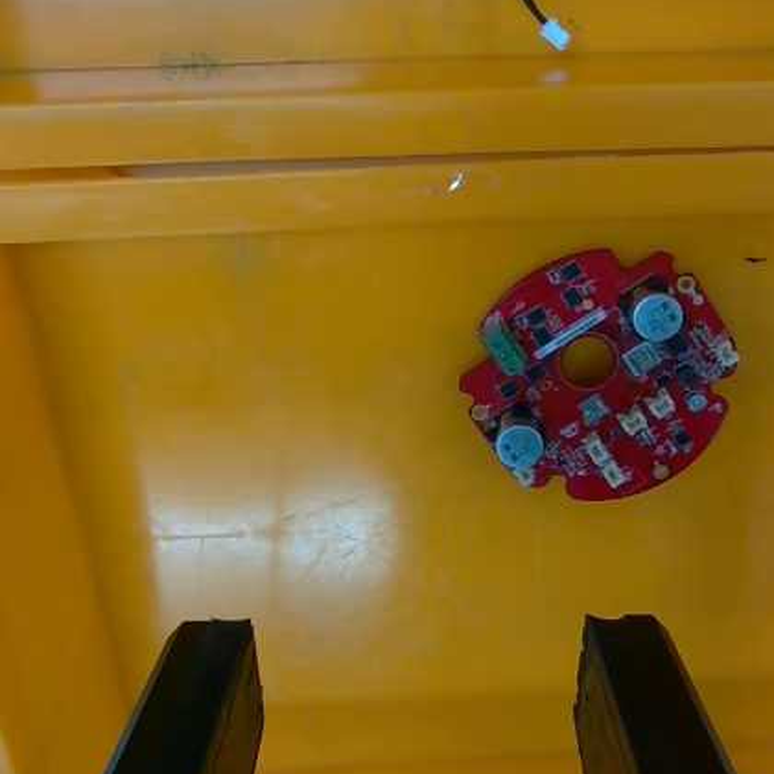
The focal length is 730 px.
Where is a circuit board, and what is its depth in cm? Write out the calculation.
Pixel: (668, 347)
Endpoints: (492, 448), (710, 303)
Apparent size = sqrt((710 - 492)^2 + (448 - 303)^2) = 262 px
True size ≈ 8.9 cm
Distance = focal length * true size / apparent size = 730 * 8.9 / 262 = 24.8 cm
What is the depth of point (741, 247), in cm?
24.9
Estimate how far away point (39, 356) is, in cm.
25.6
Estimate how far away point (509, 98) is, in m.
0.17
